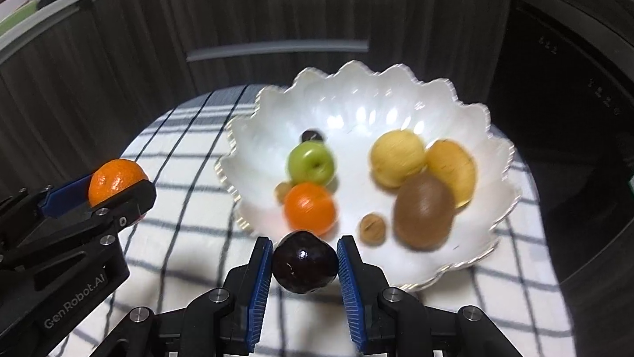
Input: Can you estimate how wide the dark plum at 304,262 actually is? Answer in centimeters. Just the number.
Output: 2.9
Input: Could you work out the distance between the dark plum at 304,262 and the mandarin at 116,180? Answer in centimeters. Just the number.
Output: 11.6
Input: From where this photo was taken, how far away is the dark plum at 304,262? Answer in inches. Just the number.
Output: 4.3
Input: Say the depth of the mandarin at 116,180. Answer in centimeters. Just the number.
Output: 13.0
